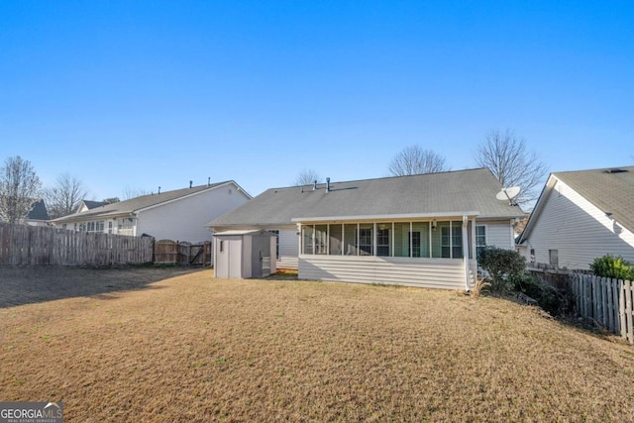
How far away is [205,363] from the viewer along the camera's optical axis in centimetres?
407

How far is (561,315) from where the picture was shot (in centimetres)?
841

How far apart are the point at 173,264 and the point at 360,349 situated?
624 inches

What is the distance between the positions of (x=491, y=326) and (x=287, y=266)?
423 inches

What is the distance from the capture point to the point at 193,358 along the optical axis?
4.20 meters

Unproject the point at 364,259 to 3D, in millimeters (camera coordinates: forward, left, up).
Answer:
(11039, -1769, -1788)

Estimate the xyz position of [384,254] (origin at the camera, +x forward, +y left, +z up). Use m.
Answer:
(10.95, -2.53, -1.59)

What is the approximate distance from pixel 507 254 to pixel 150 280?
1292 cm

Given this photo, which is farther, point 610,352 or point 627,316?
point 627,316

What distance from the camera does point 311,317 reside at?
617cm

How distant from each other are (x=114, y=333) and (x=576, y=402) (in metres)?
6.77

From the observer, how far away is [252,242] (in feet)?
40.9

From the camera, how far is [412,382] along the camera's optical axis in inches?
146

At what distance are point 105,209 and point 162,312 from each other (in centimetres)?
2193

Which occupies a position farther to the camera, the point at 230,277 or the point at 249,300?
the point at 230,277

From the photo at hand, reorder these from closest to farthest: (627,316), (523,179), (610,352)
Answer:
(610,352) → (627,316) → (523,179)

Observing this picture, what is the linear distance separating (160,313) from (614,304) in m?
10.6

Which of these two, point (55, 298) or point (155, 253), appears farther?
point (155, 253)

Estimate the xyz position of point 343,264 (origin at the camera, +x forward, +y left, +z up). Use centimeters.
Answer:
(1133, -101, -203)

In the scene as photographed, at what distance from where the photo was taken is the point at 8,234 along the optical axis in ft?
36.8

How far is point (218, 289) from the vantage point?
9.40m

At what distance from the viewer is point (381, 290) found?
9383 mm

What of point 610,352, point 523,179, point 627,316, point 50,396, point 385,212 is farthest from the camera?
point 523,179
